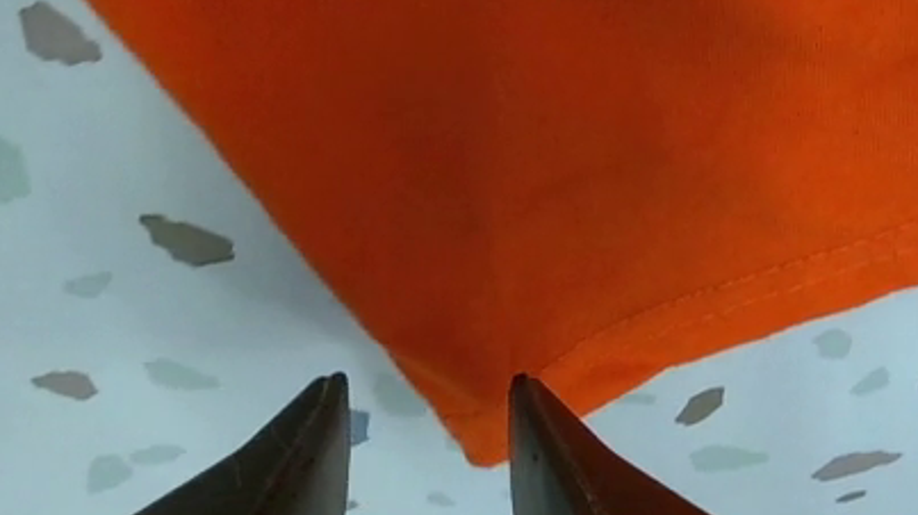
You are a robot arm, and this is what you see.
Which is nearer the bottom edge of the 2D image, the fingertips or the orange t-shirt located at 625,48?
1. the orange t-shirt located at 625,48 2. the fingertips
2
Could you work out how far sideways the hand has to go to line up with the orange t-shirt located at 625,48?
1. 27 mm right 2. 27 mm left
1
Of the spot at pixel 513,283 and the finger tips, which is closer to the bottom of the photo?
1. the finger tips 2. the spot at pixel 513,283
1
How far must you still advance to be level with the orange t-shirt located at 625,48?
19 mm.
